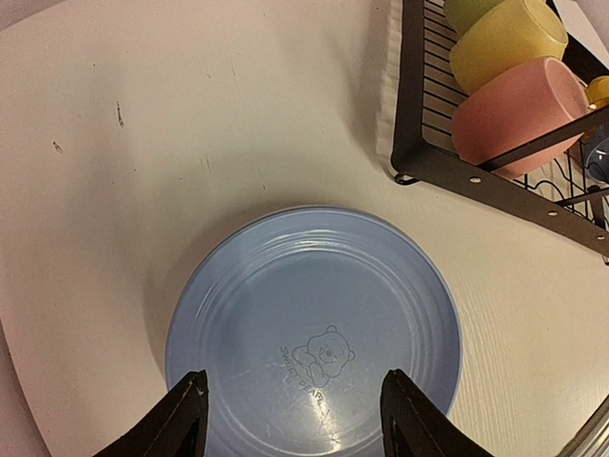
Input: Which is at less depth: the spot at [82, 34] or the spot at [76, 396]?
(A) the spot at [82, 34] (B) the spot at [76, 396]
Output: (B) the spot at [76, 396]
Input: Who is nearer to the camera, the blue plate @ [315, 315] or the spot at [481, 399]?
(A) the blue plate @ [315, 315] (B) the spot at [481, 399]
Output: (A) the blue plate @ [315, 315]
Input: Please tell me the depth of the spot at [389, 384] as seen from the camera.
(A) 5.2 inches (B) 3.4 inches
Output: (B) 3.4 inches
Input: Estimate, in the real 3D scene, the distance from the blue plate @ [315, 315] to the spot at [519, 423].
(A) 10.9 inches (B) 22.2 inches
Output: (A) 10.9 inches
Input: Estimate the distance from the camera to the spot at [504, 51].
(A) 8.0 inches (B) 3.2 inches (C) 5.1 inches (D) 2.0 inches
Output: (A) 8.0 inches
